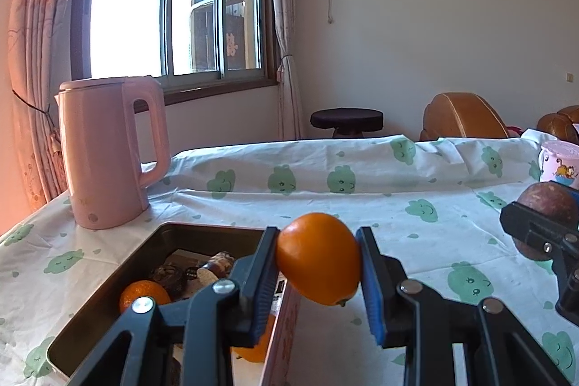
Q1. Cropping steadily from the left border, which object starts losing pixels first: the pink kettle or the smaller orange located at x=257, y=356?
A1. the pink kettle

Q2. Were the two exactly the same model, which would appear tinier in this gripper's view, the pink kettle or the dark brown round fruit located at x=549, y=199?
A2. the pink kettle

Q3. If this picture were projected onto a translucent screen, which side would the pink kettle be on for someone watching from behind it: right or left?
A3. right

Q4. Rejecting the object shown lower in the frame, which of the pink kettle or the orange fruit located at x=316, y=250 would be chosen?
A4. the pink kettle

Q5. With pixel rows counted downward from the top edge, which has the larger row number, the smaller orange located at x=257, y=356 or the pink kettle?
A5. the smaller orange

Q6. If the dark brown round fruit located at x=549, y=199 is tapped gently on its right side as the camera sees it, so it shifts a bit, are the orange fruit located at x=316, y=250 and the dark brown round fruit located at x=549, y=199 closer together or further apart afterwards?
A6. closer together

